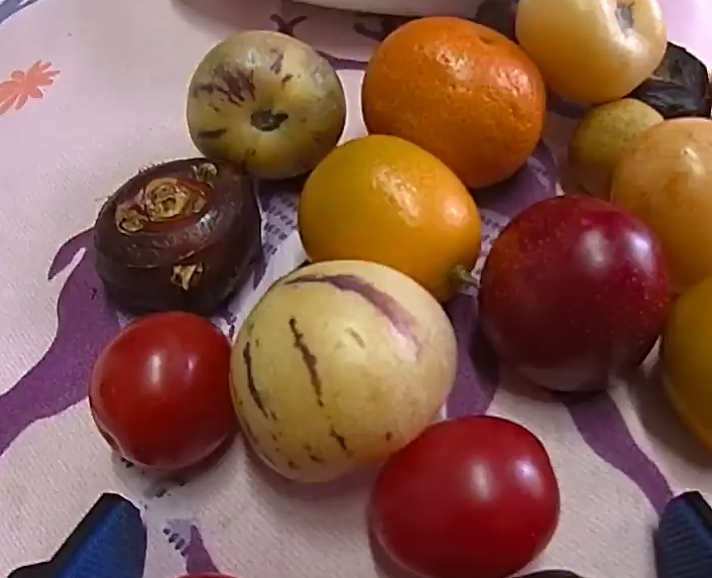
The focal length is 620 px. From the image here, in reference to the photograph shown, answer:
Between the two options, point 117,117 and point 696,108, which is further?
point 117,117

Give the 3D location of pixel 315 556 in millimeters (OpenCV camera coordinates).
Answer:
(-8, 50, 109)

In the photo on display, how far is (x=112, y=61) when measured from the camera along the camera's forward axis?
0.221m

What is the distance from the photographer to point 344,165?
128 mm

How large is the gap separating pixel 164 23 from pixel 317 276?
7.44 inches

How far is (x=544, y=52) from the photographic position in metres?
0.146

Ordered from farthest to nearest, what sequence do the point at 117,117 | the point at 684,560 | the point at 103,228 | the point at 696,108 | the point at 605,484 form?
the point at 117,117 → the point at 696,108 → the point at 103,228 → the point at 605,484 → the point at 684,560

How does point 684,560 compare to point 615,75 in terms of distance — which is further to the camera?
point 615,75

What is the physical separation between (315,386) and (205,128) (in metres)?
0.086

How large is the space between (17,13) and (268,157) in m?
0.227

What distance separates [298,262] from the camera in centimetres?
15.2

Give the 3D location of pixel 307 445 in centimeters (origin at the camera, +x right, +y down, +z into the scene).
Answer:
(-0.8, 2.4, 9.5)

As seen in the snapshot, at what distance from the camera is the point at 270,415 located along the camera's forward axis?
9.6 cm

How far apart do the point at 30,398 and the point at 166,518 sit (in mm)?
48

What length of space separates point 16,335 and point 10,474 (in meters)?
0.039

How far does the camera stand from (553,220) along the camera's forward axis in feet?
0.372

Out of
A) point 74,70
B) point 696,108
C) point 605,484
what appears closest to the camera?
point 605,484

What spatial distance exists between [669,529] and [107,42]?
0.257m

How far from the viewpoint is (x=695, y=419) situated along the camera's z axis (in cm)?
10.4

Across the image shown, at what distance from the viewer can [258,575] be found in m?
0.107

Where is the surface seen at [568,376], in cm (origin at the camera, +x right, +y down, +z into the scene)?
(4.1, 1.7, 11.4)

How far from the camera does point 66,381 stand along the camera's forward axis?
0.136m

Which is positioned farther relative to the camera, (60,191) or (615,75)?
(60,191)
